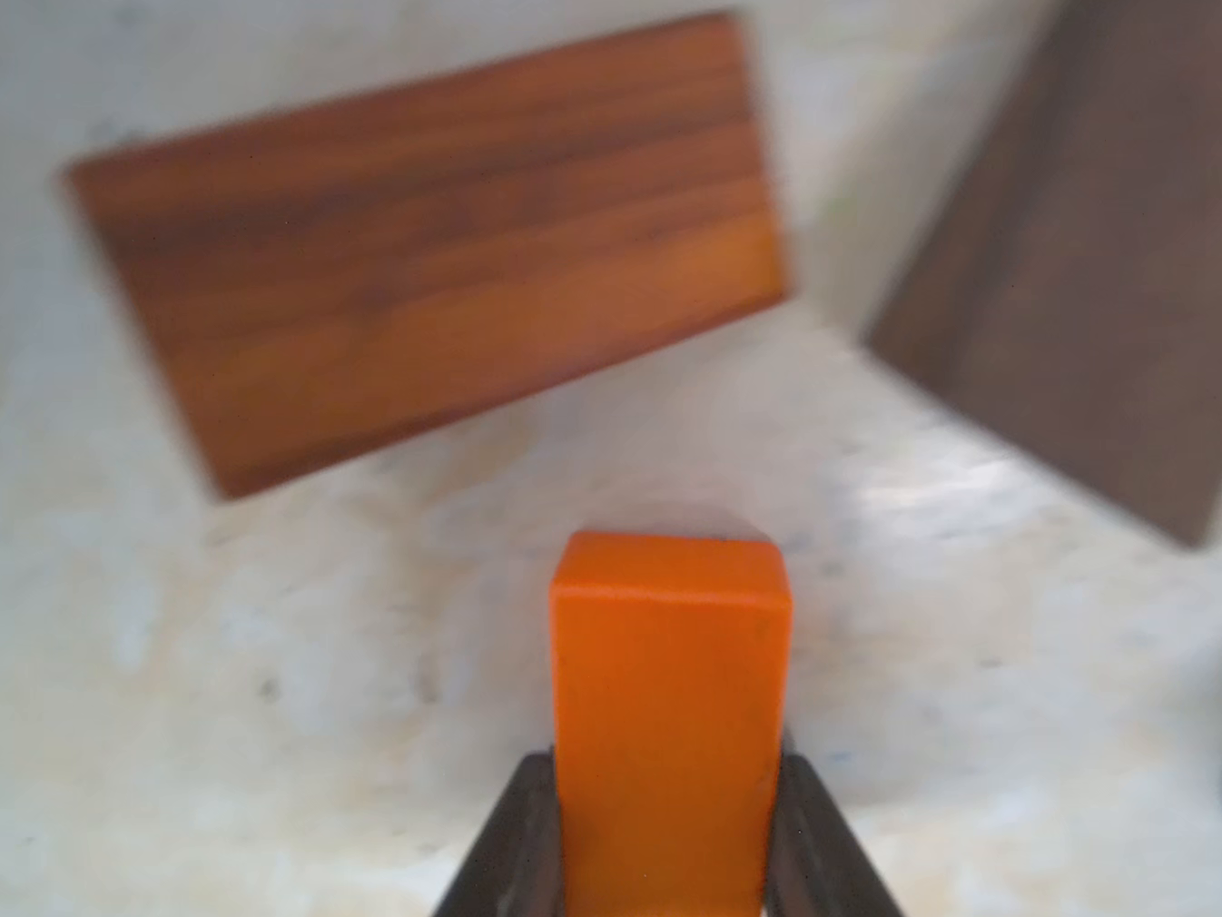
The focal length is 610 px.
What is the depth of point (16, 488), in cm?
8.3
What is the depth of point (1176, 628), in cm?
8.0
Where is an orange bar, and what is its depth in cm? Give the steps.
Pixel: (669, 611)
Opposite edges: (555, 735), (780, 735)
Size in pixels = 780 - 555 = 225 px
True size ~ 2.8 cm
Distance = focal length * true size / size in pixels = 610 * 2.8 / 225 = 7.6 cm
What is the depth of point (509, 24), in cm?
6.3
